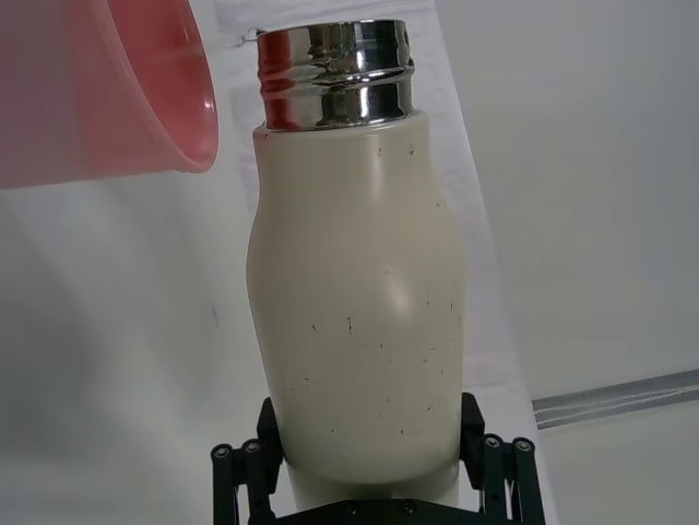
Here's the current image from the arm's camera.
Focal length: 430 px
Query: How far does the camera sit from the cream-white thermos at (x=360, y=307)?
Result: Approximately 0.119 m.
Query: how far is it the cream-white thermos at (x=360, y=307) to the pink cup lid at (x=104, y=92)
Result: Approximately 0.078 m.
Query: the depth at the point at (x=172, y=176)?
Result: Approximately 0.313 m.
Query: how far is it the point at (x=399, y=446) to the point at (x=543, y=199)
Result: Approximately 0.703 m.
Query: Please report the distance between the lens and the pink cup lid at (x=104, y=92).
Result: Approximately 0.087 m.
Query: Given the point at (x=399, y=446) and the point at (x=569, y=419), return the one closer to the camera.
Result: The point at (x=399, y=446).
